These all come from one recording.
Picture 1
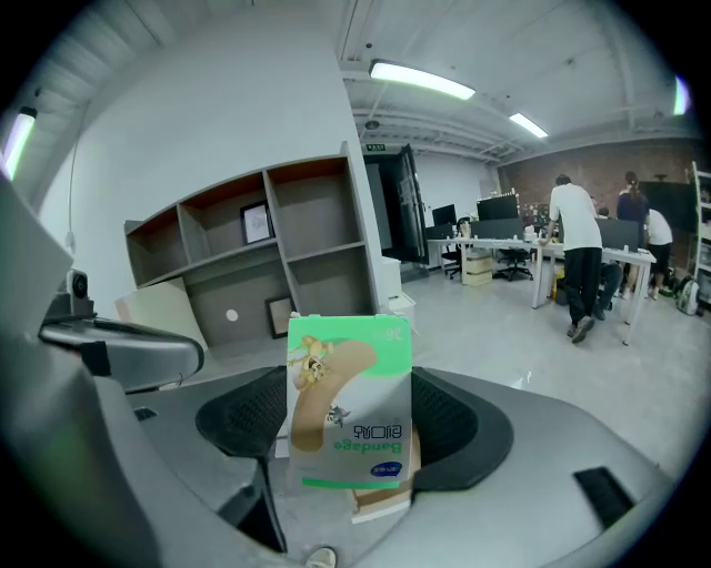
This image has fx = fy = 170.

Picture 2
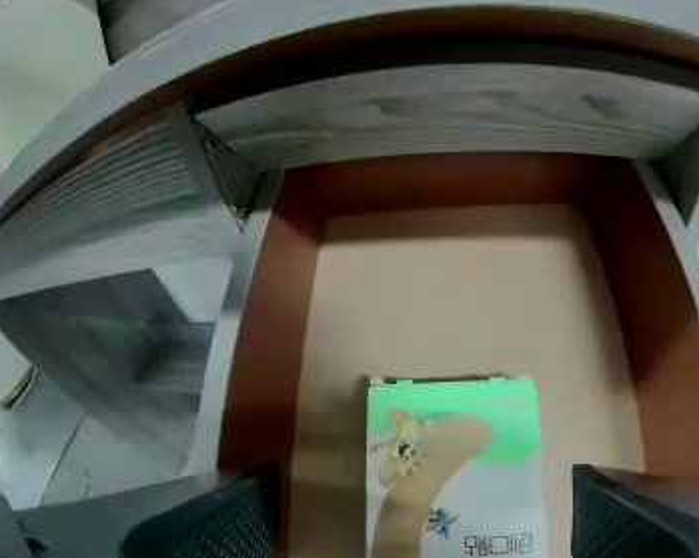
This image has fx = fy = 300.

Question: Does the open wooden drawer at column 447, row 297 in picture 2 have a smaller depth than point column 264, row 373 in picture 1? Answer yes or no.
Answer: No

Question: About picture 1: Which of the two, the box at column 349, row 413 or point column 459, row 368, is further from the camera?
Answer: point column 459, row 368

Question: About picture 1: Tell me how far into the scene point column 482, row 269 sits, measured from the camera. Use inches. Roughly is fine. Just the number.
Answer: 88

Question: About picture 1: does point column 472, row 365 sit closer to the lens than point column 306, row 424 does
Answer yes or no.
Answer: No

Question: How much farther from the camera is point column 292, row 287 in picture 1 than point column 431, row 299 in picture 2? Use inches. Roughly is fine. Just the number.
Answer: 13

